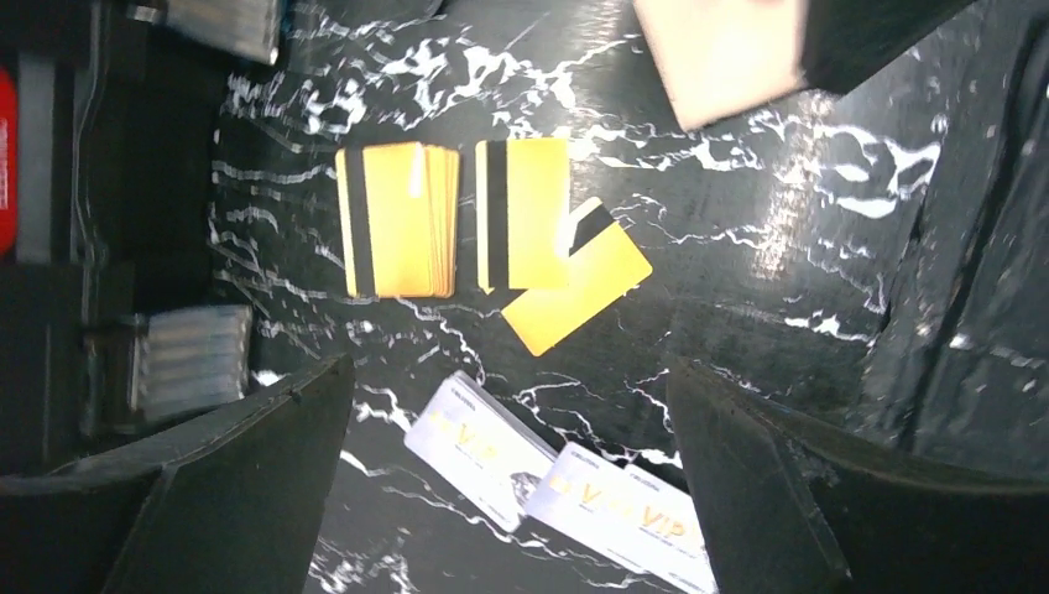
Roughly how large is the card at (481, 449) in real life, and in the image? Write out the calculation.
Real size ≈ 8.1 cm
Opposite edges: (428, 404), (532, 493)
Apparent size = √((532 - 428)² + (493 - 404)²) = 137 px
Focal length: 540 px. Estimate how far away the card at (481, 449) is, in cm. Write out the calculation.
Distance from the camera = focal length × real size / apparent size = 540 × 8.1 / 137 = 31.9 cm
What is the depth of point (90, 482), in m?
0.06
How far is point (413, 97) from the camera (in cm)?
31.7
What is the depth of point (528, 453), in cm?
31.1
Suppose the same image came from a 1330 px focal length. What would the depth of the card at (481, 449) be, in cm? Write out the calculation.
Distance from the camera = focal length × real size / apparent size = 1330 × 8.1 / 137 = 78.6 cm
